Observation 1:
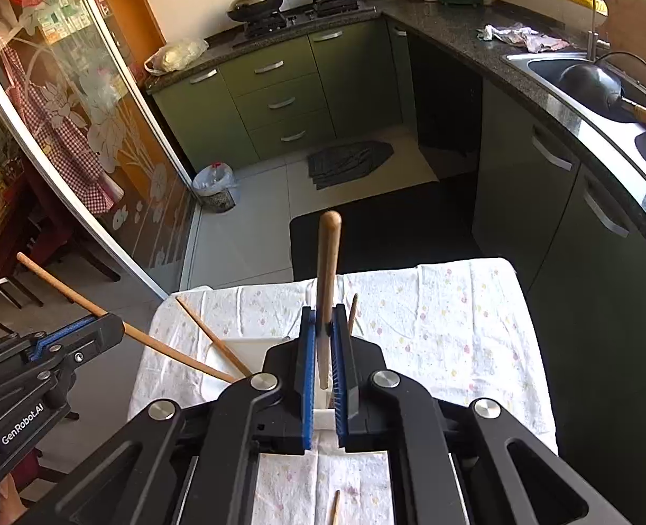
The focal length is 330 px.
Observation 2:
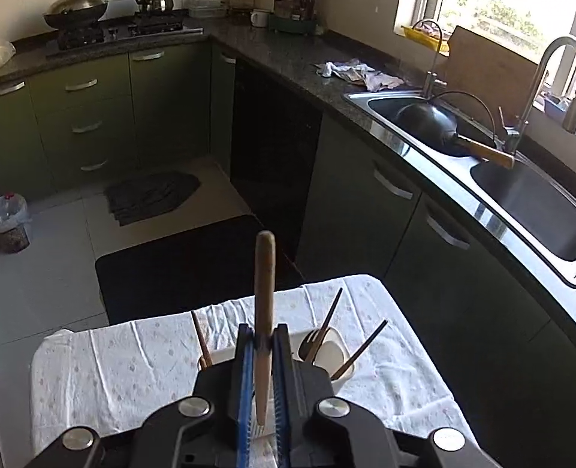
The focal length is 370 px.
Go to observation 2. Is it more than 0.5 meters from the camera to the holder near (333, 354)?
No.

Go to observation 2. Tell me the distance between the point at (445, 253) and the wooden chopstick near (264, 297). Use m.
Approximately 0.76 meters.

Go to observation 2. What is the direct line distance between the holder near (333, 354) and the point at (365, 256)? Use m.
Approximately 0.73 meters.

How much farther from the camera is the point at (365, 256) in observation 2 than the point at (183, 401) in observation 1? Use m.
0.65 meters.

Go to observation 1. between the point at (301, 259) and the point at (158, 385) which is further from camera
The point at (301, 259).

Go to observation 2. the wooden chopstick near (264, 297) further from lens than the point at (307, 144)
No.

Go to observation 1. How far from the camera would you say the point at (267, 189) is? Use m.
Approximately 1.84 meters.

